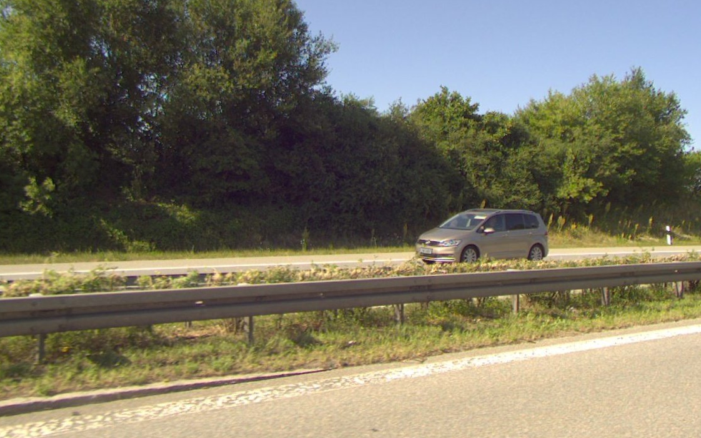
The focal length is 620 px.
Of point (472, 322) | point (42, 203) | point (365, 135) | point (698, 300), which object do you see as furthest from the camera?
point (365, 135)

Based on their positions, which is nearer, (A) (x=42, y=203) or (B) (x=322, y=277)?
(B) (x=322, y=277)

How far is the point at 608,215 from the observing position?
3865 cm

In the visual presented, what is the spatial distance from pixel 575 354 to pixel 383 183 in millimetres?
20604

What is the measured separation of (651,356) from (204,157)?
63.4ft

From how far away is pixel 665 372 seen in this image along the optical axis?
227 inches

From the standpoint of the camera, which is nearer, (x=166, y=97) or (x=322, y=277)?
(x=322, y=277)

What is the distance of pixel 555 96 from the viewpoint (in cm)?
3916

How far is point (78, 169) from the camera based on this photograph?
23.2 meters

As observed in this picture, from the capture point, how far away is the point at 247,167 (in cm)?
2442

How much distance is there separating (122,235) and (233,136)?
555 centimetres

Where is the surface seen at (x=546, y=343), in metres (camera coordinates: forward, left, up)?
(6.80, -2.08, -1.28)

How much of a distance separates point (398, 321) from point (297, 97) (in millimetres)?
20669

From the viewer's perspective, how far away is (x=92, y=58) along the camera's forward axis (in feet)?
67.9

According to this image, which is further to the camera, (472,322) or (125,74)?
(125,74)

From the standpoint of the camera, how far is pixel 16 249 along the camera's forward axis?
16296 millimetres

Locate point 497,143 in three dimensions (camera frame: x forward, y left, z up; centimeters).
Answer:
(3514, -818, 408)

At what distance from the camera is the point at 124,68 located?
2282 centimetres

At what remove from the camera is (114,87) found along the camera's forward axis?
22415 millimetres

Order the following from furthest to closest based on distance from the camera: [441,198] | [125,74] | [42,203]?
[441,198]
[125,74]
[42,203]

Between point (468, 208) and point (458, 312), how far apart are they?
2526 cm

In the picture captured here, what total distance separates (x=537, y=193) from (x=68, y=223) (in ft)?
83.0

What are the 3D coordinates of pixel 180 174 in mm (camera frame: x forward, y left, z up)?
(25584, 7246, 1823)
